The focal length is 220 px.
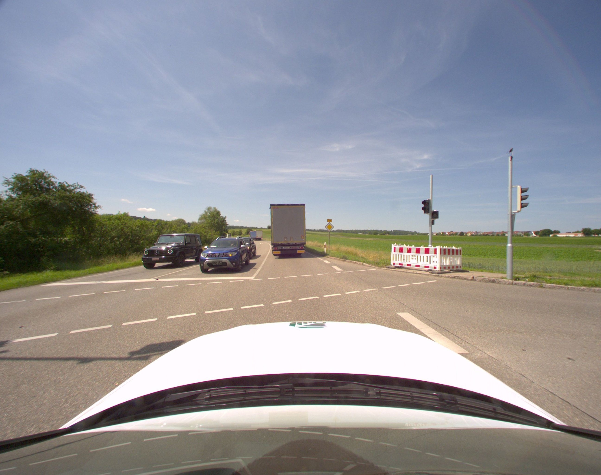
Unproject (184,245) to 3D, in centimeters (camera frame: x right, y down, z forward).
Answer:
(-752, 54, 1410)

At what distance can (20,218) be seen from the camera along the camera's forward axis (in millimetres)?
17275

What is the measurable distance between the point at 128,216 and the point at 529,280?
3423 cm

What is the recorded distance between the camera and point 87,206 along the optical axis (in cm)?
1964

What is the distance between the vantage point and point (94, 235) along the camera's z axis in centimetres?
2179

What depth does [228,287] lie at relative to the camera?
7171 millimetres

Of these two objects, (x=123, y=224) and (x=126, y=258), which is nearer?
(x=126, y=258)

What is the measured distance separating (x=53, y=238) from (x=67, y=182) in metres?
4.87

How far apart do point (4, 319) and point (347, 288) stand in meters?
7.69

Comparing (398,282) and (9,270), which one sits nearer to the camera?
(398,282)

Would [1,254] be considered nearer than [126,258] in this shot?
Yes

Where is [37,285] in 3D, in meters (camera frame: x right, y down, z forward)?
(-9.98, 1.83, 8.40)

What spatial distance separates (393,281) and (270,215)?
10185 millimetres

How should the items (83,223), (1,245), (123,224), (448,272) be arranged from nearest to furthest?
(448,272) < (1,245) < (83,223) < (123,224)

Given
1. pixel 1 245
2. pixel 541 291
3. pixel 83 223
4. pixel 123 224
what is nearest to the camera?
pixel 541 291

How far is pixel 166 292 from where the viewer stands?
21.5 ft

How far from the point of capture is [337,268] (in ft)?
35.8

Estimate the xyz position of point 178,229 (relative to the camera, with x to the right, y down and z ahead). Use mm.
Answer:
(-22359, -1166, 39934)

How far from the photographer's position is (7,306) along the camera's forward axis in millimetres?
5597

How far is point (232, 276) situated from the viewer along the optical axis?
929 cm

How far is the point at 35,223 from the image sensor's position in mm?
18281

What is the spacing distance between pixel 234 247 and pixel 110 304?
5.96m

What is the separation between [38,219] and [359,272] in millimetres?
22626
